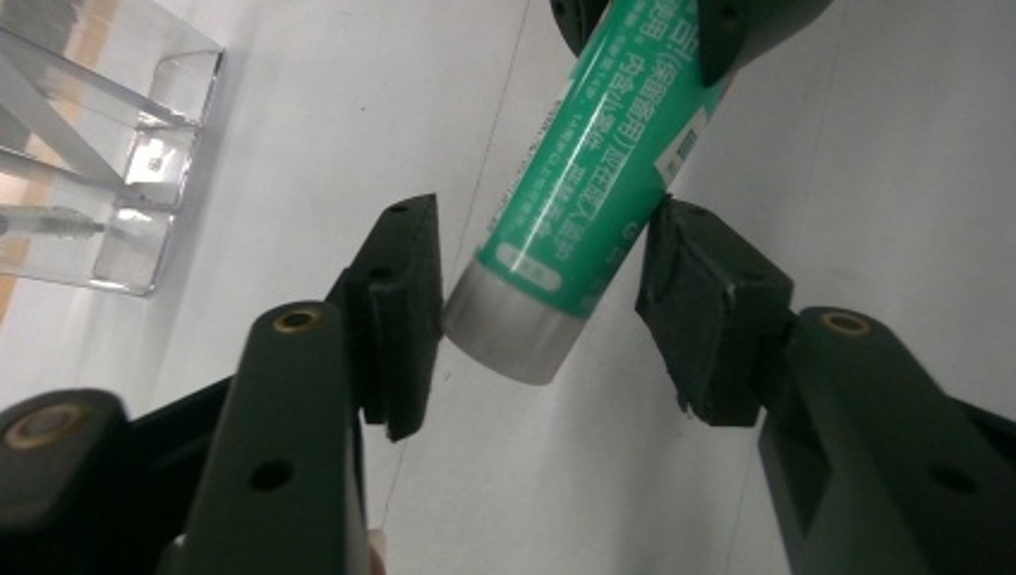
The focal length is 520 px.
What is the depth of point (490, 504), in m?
0.140
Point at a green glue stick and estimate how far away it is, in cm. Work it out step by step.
Location: (636, 106)
Edge pixels: (536, 151), (648, 216)
Size in the image = √((648 − 536)² + (216 − 151)²) = 129 px
Actual size ≈ 2.0 cm
Depth = focal length × actual size ÷ size in the image = 520 × 2.0 ÷ 129 = 8.1 cm
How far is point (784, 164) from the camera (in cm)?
12.4
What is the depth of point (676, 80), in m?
0.079
